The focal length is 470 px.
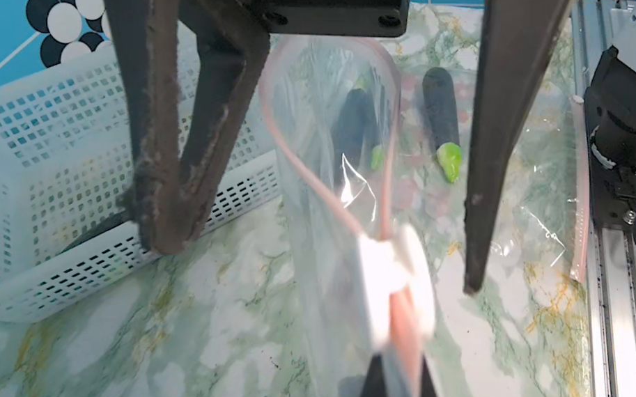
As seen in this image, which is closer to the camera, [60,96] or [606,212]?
[606,212]

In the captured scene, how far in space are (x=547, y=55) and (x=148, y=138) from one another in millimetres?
95

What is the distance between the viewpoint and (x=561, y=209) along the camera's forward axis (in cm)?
50.0

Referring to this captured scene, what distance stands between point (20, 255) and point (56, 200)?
70 mm

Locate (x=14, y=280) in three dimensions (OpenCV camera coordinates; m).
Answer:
(-0.247, 0.057, 0.451)

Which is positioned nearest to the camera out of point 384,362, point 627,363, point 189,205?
point 384,362

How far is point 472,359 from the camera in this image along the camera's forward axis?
44.2 centimetres

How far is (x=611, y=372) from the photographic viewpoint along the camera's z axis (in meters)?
0.415

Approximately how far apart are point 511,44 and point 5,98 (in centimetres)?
63.4

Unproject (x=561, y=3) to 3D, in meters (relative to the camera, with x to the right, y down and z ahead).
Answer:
(0.049, -0.036, 0.083)

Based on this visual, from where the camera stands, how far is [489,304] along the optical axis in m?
0.464

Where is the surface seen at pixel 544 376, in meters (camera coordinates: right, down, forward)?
(0.204, 0.146, 0.423)

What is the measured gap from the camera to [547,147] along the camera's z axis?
1.791ft

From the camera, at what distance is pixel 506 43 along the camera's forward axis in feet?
0.287

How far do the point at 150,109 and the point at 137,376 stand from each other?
16.72 inches

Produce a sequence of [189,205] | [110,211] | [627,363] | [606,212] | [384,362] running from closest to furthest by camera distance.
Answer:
1. [384,362]
2. [189,205]
3. [627,363]
4. [606,212]
5. [110,211]

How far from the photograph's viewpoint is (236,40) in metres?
0.150

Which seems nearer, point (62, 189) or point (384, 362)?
point (384, 362)

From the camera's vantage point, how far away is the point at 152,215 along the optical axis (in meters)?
0.125

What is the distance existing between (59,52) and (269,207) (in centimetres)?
43.5

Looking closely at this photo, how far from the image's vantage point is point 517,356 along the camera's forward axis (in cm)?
43.5

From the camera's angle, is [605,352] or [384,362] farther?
[605,352]

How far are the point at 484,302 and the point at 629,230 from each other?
17.6 cm
